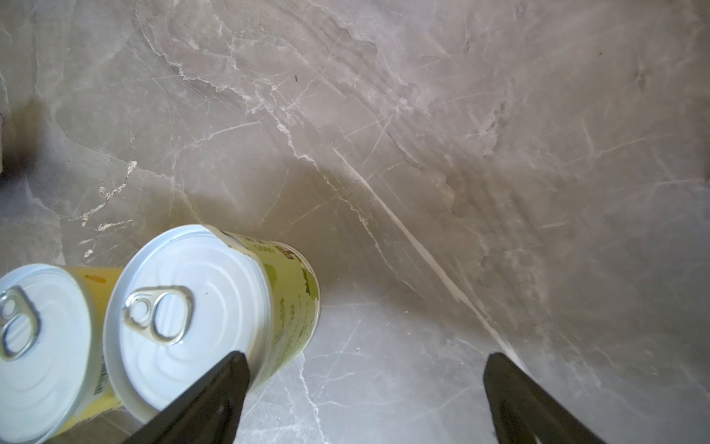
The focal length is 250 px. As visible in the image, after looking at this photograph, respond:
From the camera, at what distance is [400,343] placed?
148 millimetres

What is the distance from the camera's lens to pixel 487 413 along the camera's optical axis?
13.6 centimetres

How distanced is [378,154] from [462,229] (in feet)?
0.23

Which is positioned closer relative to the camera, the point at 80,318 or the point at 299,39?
the point at 80,318

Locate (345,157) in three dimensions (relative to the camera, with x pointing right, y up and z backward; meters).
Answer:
(-0.012, 0.043, -0.174)

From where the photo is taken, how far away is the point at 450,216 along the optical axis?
0.517 feet

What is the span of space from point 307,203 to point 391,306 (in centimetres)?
8.4

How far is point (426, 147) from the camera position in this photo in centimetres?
16.8

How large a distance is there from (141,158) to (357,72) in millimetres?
182

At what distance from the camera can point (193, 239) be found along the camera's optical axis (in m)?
0.11

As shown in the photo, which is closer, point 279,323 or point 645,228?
point 279,323

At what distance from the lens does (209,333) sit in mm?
102

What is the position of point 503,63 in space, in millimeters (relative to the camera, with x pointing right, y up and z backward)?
(96, 103, -171)

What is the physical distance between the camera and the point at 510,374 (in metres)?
0.08

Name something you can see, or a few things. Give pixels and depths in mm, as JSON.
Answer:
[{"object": "green can", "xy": [293, 296], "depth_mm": 124}]

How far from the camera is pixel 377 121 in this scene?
0.578 feet

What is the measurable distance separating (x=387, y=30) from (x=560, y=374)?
0.773 feet

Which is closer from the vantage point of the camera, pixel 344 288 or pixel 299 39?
pixel 344 288
